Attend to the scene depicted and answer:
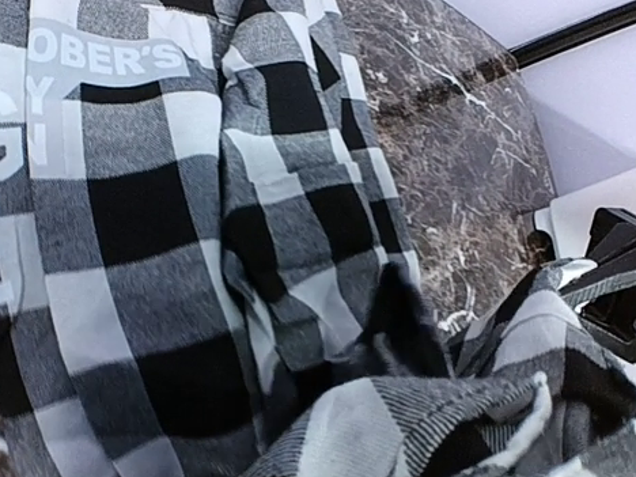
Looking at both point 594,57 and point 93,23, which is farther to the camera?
point 594,57

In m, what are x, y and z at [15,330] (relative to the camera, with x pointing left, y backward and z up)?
(0.103, -0.133, -0.030)

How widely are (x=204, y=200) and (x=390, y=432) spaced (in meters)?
0.12

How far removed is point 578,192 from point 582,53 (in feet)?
1.18

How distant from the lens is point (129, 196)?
0.17 metres

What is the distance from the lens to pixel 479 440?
0.09 metres

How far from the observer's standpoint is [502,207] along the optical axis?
479 millimetres

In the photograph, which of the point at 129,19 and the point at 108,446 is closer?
the point at 108,446

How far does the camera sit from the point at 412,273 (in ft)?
0.94

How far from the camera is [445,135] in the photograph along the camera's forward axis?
0.42 metres

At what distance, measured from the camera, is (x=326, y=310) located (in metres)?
0.21

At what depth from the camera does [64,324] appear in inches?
5.65

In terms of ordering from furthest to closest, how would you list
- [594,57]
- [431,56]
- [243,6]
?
[594,57], [431,56], [243,6]

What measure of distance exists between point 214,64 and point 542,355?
210mm

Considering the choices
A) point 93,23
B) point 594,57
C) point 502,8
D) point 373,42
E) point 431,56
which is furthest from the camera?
point 594,57

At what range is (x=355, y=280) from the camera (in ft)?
0.80

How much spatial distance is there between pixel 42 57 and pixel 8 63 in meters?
0.02

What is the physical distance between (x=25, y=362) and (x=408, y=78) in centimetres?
37.1

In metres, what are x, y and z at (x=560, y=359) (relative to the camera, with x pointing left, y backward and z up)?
(-0.063, -0.106, -0.030)

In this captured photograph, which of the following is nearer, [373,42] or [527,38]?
[373,42]

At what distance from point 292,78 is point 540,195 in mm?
479

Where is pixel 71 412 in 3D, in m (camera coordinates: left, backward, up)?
(0.085, -0.137, -0.059)

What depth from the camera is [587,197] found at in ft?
1.64
